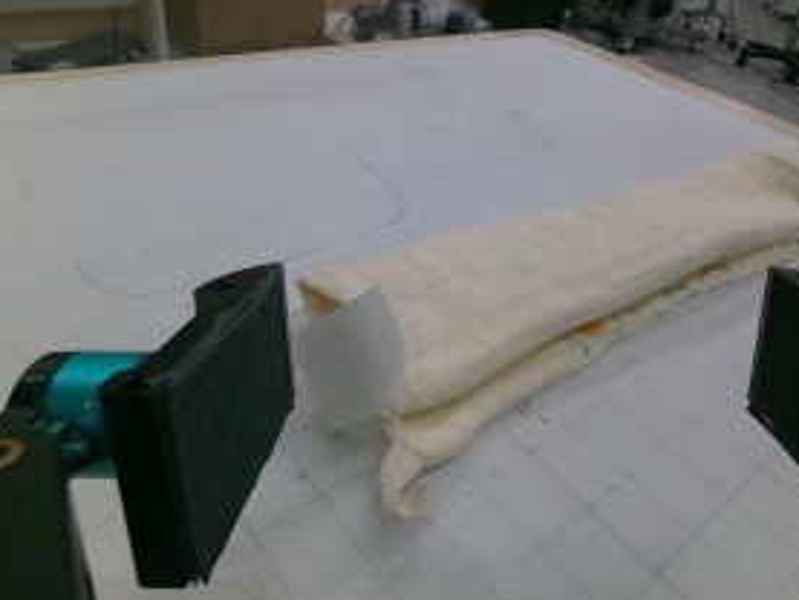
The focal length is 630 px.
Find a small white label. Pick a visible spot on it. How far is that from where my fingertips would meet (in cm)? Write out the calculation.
Where the fingertips would meet: pixel (519, 306), depth ≈ 11.2 cm
Small white label: pixel (347, 353), depth ≈ 16.7 cm
Forward = object depth - fingertip depth = 16.7 - 11.2 = 5.5 cm
Right of the fingertips ≈ -4.1 cm
Down from the fingertips ≈ 1.6 cm
Total distance = √(forward² + right² + down²) = √(5.5² + (-4.1)² + 1.6²) = 7.0 cm
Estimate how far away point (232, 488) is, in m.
0.077
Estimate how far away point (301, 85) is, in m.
0.419
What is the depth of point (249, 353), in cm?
8.3
